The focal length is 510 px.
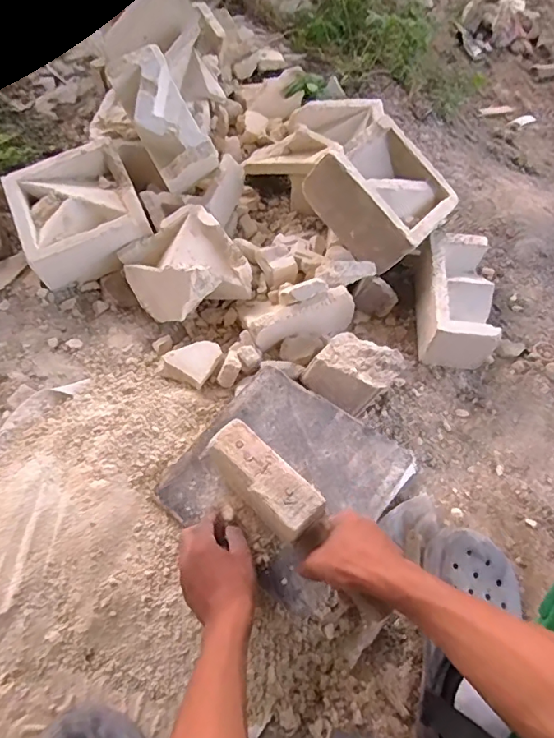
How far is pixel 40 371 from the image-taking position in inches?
30.68

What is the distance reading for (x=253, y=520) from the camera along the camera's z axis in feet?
2.01

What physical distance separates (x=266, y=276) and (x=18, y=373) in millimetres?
420

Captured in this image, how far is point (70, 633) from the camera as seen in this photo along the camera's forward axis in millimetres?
559

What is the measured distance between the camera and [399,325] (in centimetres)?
87.5

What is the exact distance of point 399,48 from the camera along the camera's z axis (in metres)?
1.21

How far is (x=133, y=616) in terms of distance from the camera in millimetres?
577

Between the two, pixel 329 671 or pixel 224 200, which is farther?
pixel 224 200

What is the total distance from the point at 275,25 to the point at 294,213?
1.942 ft

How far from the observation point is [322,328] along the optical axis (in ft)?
2.65

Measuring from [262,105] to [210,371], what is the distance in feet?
2.10

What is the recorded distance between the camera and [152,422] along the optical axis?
0.70 meters

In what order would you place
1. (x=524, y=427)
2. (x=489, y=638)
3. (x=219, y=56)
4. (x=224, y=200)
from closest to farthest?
1. (x=489, y=638)
2. (x=524, y=427)
3. (x=224, y=200)
4. (x=219, y=56)

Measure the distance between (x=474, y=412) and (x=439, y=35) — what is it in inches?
54.19

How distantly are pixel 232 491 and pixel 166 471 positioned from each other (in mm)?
98

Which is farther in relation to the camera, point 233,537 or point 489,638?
point 233,537

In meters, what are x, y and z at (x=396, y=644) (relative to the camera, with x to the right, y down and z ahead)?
(0.145, 0.335, 0.616)

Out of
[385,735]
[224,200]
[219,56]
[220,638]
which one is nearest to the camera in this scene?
[220,638]

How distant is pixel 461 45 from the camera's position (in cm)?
162.8

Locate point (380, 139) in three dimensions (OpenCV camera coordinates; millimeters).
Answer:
(175, -387, 855)

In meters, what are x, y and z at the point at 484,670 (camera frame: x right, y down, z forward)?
(0.148, 0.215, 0.361)

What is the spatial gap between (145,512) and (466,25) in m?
1.83
